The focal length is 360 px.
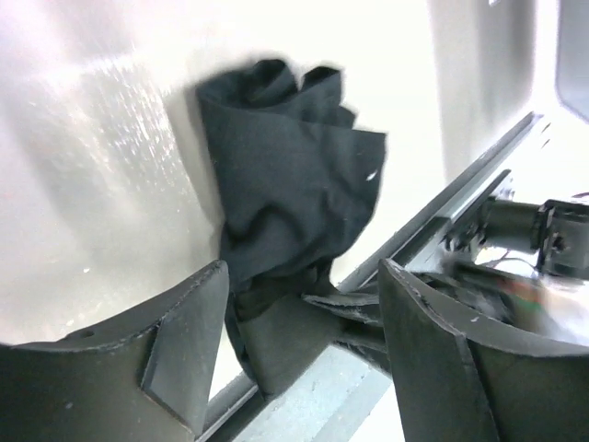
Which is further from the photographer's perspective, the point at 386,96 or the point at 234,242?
the point at 386,96

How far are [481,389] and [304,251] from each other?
0.154m

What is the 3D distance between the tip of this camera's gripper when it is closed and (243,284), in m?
0.058

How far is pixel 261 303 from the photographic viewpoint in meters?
0.195

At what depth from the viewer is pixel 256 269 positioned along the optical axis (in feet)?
0.637

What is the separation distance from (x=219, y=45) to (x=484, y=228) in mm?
387

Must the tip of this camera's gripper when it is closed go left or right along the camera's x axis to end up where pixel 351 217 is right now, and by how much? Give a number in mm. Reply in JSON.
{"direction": "right", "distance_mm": 31}

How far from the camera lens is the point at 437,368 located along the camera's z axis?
0.081 metres

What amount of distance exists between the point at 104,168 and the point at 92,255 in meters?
0.038

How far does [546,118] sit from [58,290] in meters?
0.739

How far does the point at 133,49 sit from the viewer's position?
150 mm

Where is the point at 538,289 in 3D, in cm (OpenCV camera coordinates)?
(10.1, 2.9, 15.0)

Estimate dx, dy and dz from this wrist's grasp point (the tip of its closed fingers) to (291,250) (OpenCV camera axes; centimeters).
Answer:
(-0.5, -0.3, 5.4)

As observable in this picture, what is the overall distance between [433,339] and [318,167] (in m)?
0.129

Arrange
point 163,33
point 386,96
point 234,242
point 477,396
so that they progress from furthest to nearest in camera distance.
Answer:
point 386,96 > point 234,242 > point 163,33 > point 477,396

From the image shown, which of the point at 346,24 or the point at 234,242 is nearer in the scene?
the point at 234,242

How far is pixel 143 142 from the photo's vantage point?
0.526ft

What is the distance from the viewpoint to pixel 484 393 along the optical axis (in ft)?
0.199

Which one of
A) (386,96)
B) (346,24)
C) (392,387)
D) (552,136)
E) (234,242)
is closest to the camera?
(234,242)

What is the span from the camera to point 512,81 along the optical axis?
0.470m

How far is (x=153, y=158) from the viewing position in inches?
6.49

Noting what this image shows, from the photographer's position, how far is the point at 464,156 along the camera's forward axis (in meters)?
0.406

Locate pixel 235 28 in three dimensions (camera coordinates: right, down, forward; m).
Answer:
(-0.033, -0.098, 0.181)

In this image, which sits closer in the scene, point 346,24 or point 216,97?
point 216,97

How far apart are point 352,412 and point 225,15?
320 mm

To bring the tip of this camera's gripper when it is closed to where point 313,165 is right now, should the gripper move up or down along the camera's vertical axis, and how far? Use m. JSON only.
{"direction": "up", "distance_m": 0.050}

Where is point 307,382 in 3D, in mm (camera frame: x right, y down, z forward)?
(7, 123, 274)
